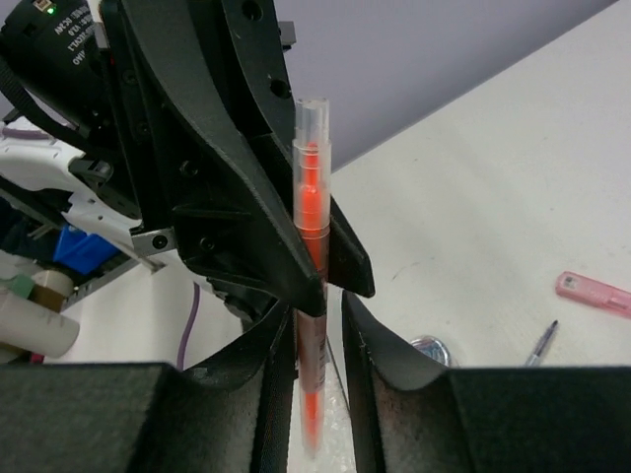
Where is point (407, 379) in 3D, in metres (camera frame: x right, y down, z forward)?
(0.015, 0.024, 0.067)

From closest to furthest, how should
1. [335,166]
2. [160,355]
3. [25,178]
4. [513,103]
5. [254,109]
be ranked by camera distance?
[254,109] → [25,178] → [513,103] → [160,355] → [335,166]

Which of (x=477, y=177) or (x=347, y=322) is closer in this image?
(x=347, y=322)

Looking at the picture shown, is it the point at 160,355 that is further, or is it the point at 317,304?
the point at 160,355

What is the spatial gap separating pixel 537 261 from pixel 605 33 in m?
0.414

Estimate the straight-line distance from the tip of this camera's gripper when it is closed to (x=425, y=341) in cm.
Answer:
28.2

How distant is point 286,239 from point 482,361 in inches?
14.54

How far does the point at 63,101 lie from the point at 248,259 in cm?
14.8

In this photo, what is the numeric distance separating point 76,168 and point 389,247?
389mm

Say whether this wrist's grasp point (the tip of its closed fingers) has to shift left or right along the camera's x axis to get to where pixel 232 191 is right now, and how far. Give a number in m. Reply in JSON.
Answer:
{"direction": "left", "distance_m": 0.026}

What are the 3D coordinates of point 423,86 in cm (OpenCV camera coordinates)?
(17.7, -27.6, 68.2)

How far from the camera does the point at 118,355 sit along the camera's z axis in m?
0.684

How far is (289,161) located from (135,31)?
0.189ft

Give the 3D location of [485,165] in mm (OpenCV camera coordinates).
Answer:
(231, -111, 550)

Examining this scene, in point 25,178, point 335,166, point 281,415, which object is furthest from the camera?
point 335,166

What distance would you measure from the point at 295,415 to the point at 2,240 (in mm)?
1458

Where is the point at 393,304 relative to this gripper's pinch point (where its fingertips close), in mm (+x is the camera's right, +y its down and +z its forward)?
(91, 62, 345)

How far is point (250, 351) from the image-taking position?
8.8 cm

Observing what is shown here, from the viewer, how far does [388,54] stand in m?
0.629

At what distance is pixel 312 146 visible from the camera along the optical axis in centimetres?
11.0

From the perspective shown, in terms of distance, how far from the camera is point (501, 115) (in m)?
0.589

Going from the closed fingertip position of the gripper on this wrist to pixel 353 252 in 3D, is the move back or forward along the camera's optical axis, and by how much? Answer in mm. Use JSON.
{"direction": "back", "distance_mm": 35}

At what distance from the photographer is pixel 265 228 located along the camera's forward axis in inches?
4.48

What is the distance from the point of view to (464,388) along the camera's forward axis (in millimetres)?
36

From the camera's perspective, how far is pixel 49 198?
0.429 metres

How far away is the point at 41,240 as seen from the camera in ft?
4.205
